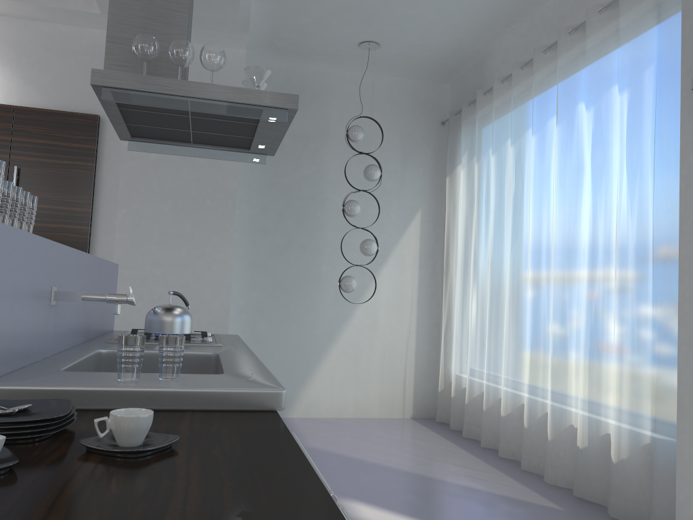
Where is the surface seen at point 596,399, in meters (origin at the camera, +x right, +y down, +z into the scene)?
(1.51, 0.85, 3.63)

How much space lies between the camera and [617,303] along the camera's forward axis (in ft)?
11.3

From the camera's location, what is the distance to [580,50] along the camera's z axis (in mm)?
4074

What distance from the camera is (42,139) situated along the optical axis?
4.57 metres

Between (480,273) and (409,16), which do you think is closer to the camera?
(409,16)

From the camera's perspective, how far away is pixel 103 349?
7.91 ft

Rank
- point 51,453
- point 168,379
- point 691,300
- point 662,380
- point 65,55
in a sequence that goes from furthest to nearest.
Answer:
1. point 65,55
2. point 662,380
3. point 691,300
4. point 168,379
5. point 51,453

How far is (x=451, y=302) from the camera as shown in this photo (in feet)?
19.2

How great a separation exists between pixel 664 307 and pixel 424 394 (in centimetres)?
335

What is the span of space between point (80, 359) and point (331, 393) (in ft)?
13.3

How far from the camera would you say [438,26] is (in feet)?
16.6

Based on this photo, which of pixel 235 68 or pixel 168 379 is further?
pixel 235 68

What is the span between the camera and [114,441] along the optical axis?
113 cm

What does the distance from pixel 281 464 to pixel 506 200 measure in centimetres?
420

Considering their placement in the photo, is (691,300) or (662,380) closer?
(691,300)

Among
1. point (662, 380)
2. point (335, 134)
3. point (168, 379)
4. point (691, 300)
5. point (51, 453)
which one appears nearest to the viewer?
point (51, 453)

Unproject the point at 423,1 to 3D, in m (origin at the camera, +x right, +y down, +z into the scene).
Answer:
(0.60, -2.01, 4.66)

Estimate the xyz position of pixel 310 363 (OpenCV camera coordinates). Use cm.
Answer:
(-35, 102, 588)

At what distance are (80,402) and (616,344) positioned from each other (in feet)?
9.70

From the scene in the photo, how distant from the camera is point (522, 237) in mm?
4638

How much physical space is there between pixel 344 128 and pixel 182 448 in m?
5.24

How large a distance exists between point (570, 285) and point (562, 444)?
41.0 inches

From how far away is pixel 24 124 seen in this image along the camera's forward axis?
4547 mm
